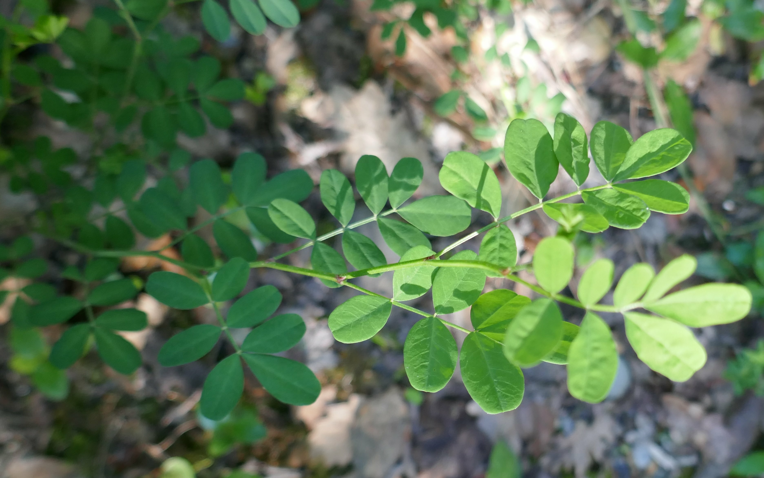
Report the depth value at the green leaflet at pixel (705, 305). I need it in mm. The depth is 113 mm.
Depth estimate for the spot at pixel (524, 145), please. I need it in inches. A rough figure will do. About 6 in.
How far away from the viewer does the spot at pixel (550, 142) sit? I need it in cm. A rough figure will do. Approximately 14 cm.
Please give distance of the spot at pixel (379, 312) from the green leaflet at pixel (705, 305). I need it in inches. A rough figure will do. Roughly 3 in in a straight line.
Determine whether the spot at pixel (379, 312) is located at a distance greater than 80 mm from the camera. yes
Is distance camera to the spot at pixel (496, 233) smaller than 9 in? yes
